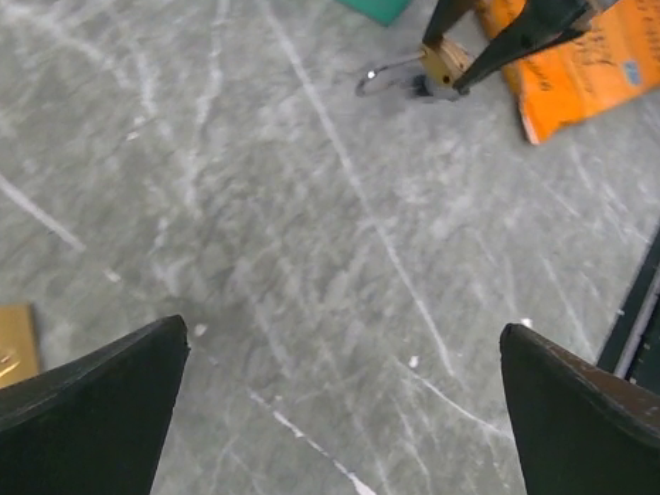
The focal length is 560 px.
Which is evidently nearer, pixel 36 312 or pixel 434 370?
pixel 36 312

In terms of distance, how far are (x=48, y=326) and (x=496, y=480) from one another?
0.982ft

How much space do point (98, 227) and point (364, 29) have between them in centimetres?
24.5

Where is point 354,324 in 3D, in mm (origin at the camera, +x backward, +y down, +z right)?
(-362, 50, 17)

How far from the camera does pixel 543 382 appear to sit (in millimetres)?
111

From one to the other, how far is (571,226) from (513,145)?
8.5 centimetres

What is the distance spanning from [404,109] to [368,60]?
0.149 feet

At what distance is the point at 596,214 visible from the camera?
477 millimetres

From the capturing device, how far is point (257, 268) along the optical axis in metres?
0.346

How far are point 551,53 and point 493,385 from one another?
0.282 meters

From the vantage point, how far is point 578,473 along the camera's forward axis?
9.1 cm

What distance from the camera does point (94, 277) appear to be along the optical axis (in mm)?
309

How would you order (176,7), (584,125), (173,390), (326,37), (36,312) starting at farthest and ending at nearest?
1. (584,125)
2. (326,37)
3. (176,7)
4. (36,312)
5. (173,390)

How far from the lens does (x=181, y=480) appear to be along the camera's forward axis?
30.0 centimetres

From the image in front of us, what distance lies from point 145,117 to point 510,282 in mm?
283

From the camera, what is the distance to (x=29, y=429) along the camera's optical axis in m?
0.082

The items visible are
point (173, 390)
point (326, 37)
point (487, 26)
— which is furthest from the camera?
point (487, 26)

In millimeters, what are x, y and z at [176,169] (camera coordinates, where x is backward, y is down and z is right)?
(-342, -47, -92)

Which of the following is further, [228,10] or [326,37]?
[326,37]

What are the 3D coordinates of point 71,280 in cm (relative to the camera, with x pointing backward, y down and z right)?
(-30.5, 1.8, -13.9)

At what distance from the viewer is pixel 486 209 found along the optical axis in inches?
16.88

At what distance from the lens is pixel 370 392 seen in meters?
0.354

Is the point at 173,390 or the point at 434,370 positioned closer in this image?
the point at 173,390
